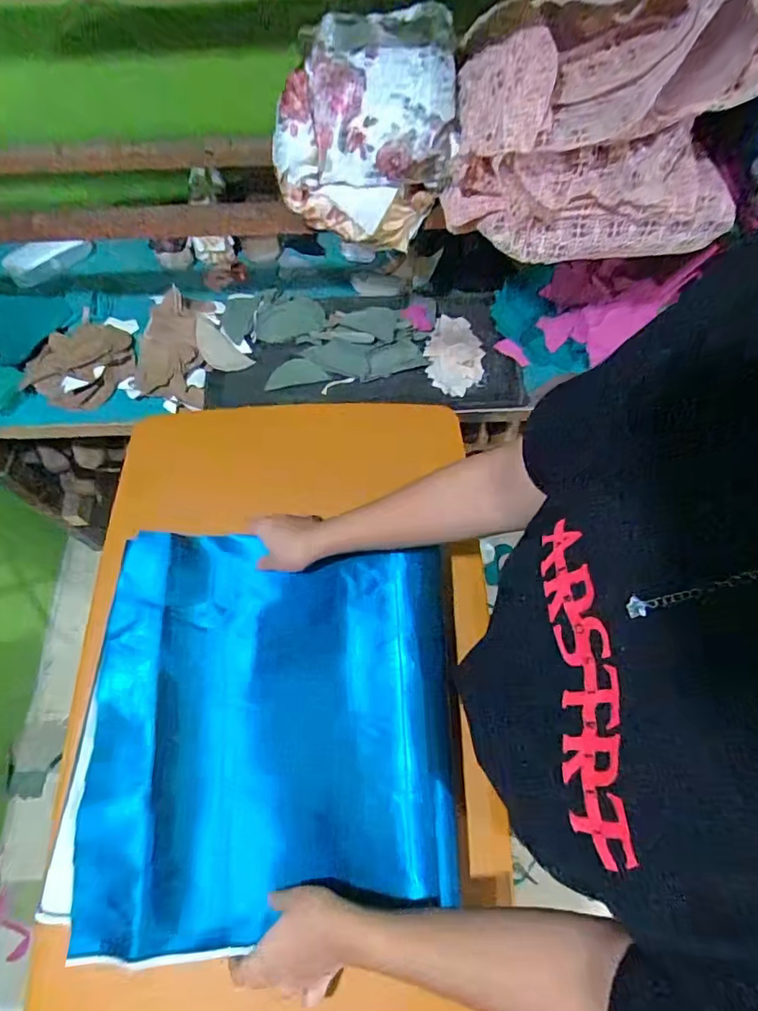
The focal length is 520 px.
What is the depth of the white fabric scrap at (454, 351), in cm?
87.2
